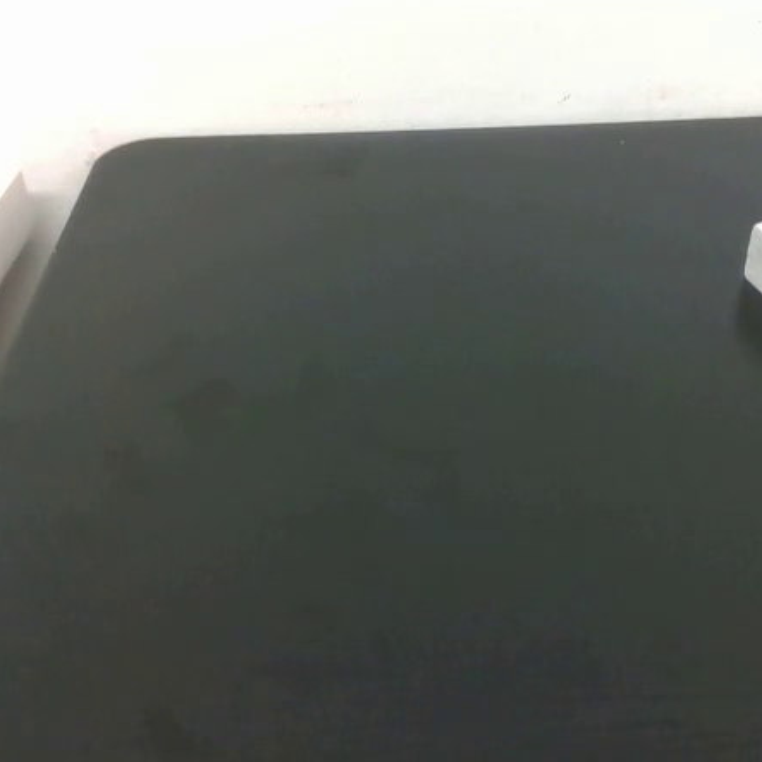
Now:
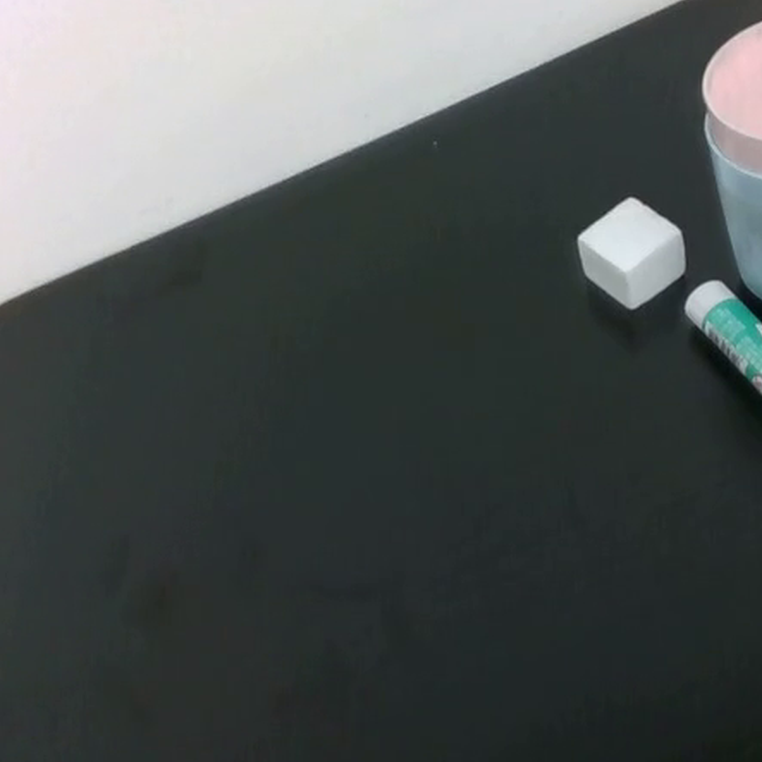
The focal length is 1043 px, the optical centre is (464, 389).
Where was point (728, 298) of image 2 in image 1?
out of view
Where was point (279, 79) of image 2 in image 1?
[501, 25]
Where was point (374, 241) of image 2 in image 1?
[535, 193]
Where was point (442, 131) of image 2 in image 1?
[632, 137]
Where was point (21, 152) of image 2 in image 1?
out of view
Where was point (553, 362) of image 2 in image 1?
[689, 330]
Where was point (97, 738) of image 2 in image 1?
[88, 484]
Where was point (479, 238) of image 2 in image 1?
[642, 219]
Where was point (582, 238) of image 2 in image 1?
[759, 227]
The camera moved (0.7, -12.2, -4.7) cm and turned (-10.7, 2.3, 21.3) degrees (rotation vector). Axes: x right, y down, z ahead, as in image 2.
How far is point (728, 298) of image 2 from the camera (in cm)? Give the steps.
Match in image 1: out of view, so can't triangulate
Estimated depth ≈ 45.1 cm
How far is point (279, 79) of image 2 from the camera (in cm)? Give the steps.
Match in image 1: (501, 25)
Lens distortion: small
With the camera's turn undone = (501, 25) rotated by (10.7, -2.3, -21.3) degrees = (276, -187)
Shift in y = -187 - 79 = -266 px
Pixels from centre = -187 - 389 = -576 px
Depth = (focal length * move down - pixels from centre * move ahead) / shift = (1043 * (-12.2) - (-576) * (-4.7)) / (-266) = (-12724.6 - 2707.2) / (-266) = -15431.8 / (-266) = 58.0 cm
